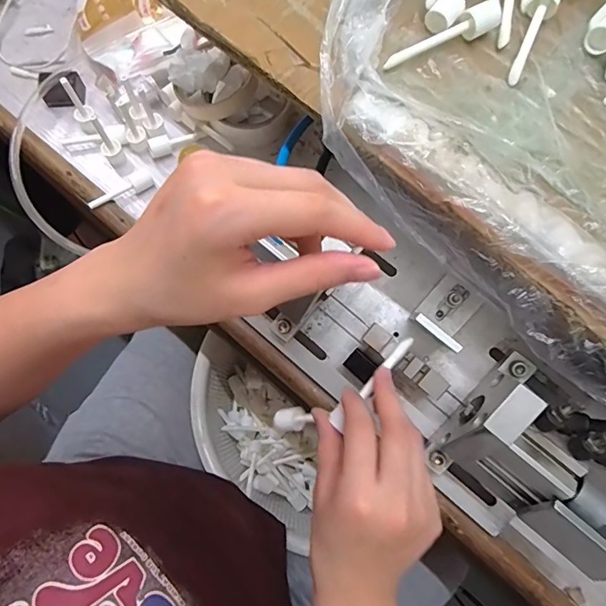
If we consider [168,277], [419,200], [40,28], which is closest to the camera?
[168,277]

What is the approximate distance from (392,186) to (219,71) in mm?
245

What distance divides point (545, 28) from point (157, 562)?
424 mm

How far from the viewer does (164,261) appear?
0.585 ft

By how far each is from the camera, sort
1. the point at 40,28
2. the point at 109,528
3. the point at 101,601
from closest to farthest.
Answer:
1. the point at 101,601
2. the point at 109,528
3. the point at 40,28

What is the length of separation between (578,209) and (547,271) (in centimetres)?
5.4

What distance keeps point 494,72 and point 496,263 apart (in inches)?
5.51

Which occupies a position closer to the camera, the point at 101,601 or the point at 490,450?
the point at 101,601

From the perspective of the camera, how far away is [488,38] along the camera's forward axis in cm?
30.8

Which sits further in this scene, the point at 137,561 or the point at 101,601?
the point at 137,561

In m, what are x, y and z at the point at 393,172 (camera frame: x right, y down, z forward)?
(0.056, -0.081, 0.275)

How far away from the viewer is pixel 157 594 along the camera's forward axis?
0.752 ft

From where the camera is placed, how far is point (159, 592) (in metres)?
0.231

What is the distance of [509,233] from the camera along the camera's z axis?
0.253m

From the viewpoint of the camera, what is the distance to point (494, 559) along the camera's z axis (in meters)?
0.356

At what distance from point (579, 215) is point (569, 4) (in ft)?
0.554

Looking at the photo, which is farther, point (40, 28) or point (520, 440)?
point (40, 28)

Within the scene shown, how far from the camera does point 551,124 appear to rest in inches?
11.42

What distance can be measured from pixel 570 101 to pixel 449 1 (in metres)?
0.105

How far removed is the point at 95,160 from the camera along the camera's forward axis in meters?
0.445

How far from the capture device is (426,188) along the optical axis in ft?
0.878

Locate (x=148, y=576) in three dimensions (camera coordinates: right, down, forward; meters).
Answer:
(-0.083, 0.146, 0.233)

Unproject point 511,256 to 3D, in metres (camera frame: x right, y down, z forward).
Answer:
(0.118, -0.027, 0.256)
